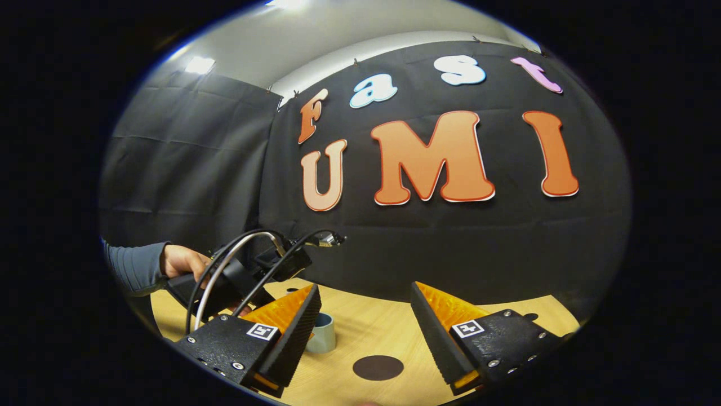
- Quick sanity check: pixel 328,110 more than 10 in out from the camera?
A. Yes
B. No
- A. Yes
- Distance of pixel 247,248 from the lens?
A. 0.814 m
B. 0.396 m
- A. 0.814 m
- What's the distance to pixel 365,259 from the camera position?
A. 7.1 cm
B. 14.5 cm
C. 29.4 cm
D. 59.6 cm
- D. 59.6 cm
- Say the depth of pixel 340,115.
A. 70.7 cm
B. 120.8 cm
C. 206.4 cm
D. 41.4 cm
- A. 70.7 cm
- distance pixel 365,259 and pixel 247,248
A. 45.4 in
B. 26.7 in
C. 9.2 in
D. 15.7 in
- B. 26.7 in
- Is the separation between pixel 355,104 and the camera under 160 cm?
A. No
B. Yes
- B. Yes
